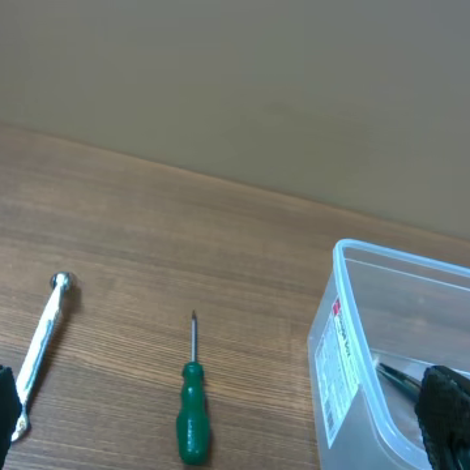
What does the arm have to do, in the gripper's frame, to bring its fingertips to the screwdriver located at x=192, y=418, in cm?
Left: 1.8 cm, down: 14.6 cm and forward: 11.6 cm.
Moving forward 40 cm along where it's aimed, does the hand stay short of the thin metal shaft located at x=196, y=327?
No.
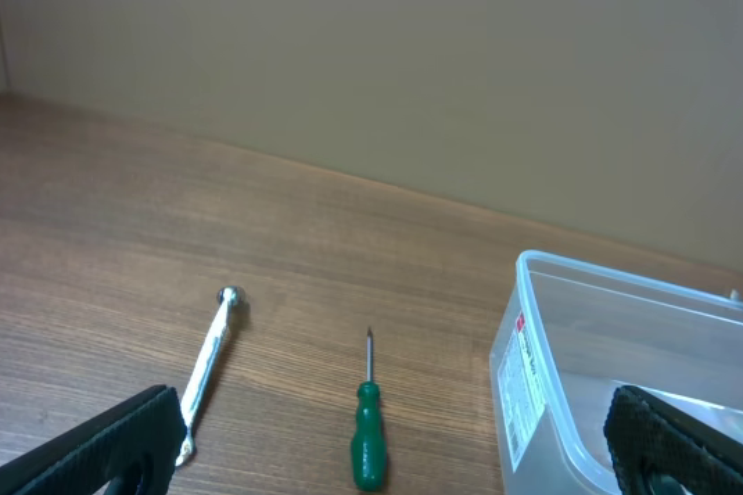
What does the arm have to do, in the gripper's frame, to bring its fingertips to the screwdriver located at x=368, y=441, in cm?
Left: 1.8 cm, down: 14.4 cm and forward: 11.5 cm.
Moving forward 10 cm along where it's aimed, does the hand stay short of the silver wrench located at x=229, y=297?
Yes.
